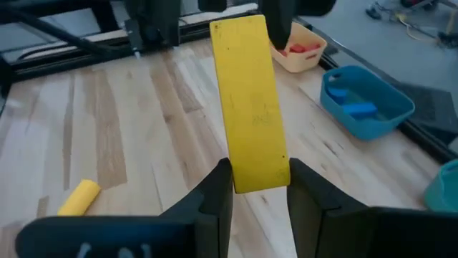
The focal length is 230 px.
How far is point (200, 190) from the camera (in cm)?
7.3
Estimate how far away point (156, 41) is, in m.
0.647
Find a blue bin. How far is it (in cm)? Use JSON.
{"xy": [351, 78], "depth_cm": 49.3}
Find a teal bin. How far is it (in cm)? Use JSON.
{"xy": [441, 193], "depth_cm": 30.8}
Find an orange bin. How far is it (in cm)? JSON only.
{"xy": [298, 61], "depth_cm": 54.0}
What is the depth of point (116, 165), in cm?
40.3
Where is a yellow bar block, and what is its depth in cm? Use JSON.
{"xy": [252, 115], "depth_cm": 10.2}
